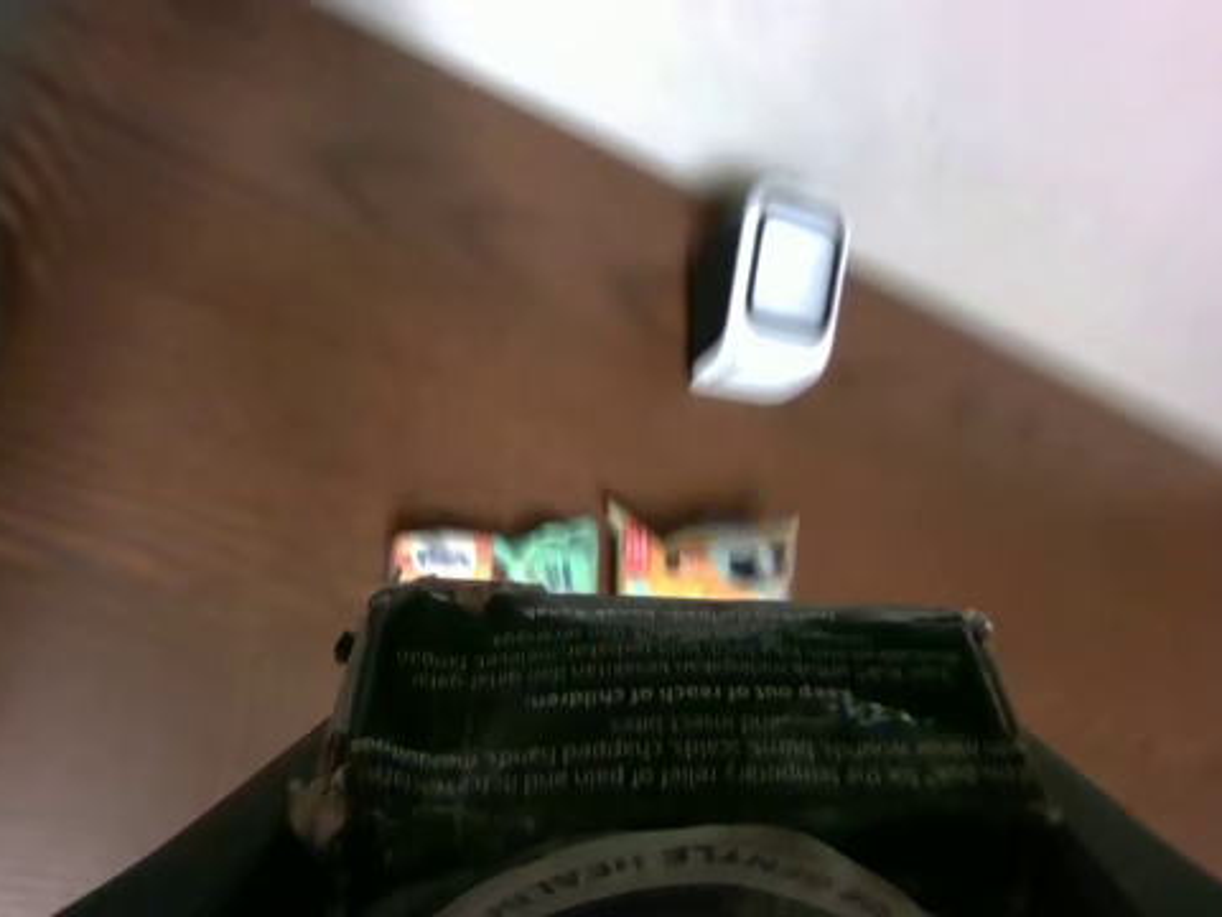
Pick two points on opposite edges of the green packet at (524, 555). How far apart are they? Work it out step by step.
Real span ≈ 12.0 cm
Opposite edges: (390, 555), (599, 555)
Apparent span = 599 - 390 = 209 px
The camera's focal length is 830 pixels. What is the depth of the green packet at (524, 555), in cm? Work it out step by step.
Distance = focal length · real span / apparent span = 830 · 12.0 / 209 = 47.7 cm
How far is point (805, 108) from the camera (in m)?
0.520
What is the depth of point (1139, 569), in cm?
82.5
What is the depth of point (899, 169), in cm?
56.5
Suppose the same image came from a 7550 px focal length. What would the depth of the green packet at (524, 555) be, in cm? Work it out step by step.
Distance = focal length · real span / apparent span = 7550 · 12.0 / 209 = 433.5 cm
